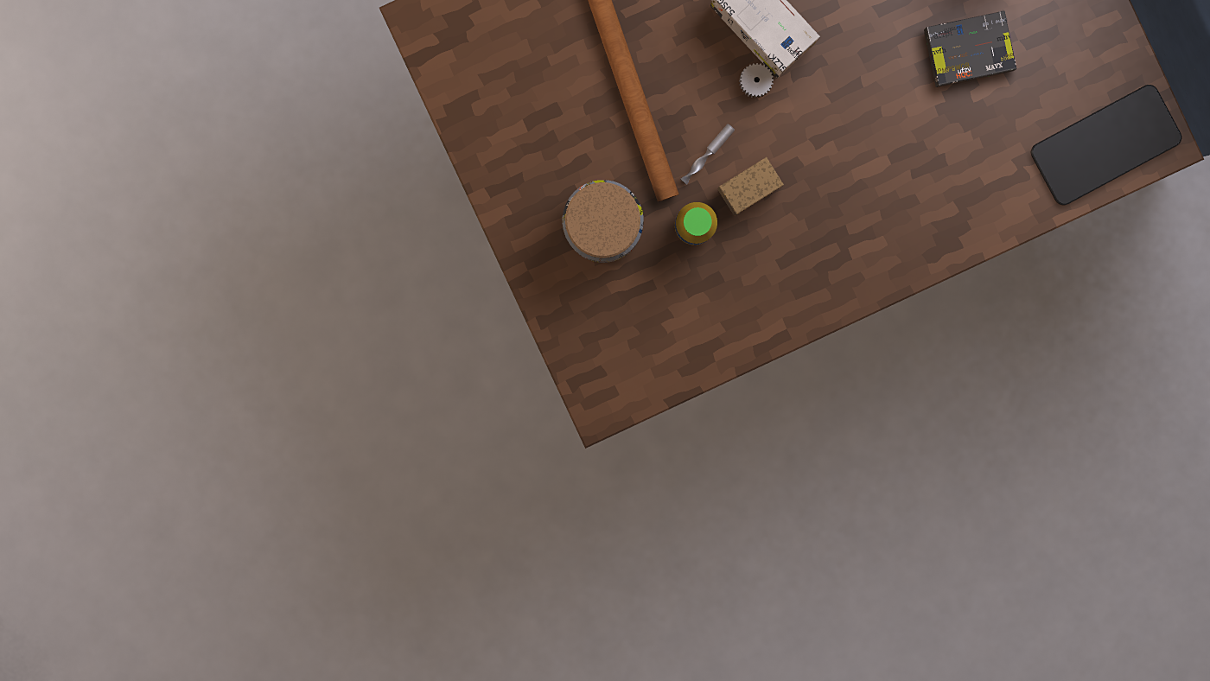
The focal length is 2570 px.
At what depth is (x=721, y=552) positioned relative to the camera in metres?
3.50

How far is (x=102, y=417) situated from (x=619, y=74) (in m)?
1.04

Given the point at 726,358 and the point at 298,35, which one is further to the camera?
the point at 298,35

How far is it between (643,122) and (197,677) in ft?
3.73

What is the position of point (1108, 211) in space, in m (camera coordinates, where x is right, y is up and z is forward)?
(0.683, 0.175, 3.486)

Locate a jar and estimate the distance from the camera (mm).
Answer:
(602, 220), 2749 mm

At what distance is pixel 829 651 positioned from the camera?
11.469 ft

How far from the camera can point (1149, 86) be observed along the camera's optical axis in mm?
2844

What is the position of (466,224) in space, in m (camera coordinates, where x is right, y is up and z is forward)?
(-0.188, 0.158, 3.491)

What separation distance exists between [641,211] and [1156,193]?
39.79 inches

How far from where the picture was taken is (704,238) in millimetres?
2772

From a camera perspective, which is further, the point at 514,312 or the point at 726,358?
the point at 514,312

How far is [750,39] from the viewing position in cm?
278.0

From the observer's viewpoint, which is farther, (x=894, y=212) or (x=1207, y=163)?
(x=1207, y=163)

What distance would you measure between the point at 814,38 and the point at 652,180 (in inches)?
9.36

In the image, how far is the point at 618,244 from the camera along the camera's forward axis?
9.020 ft

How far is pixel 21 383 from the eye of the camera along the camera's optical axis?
3497 millimetres

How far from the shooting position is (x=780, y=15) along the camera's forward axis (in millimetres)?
2768
